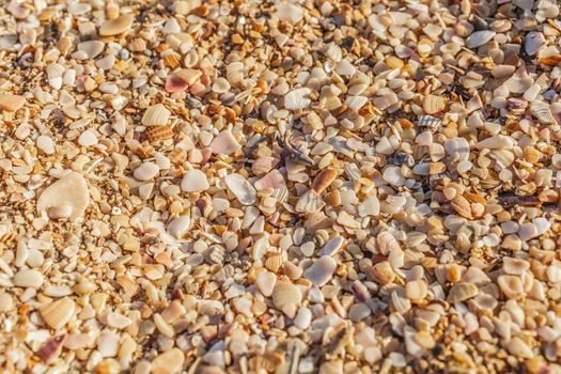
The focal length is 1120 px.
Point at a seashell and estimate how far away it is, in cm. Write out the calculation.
Location: (66, 196)
Edges: (37, 201), (89, 190)
Size in pixels = √((89 − 37)² + (201 − 190)²) = 53 px
Physical size ≈ 2.0 cm
Distance from the camera = focal length × physical size ÷ size in pixels = 1120 × 2.0 ÷ 53 = 42.3 cm
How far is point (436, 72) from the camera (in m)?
0.47
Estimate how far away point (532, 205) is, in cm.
42.4
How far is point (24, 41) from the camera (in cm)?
48.7
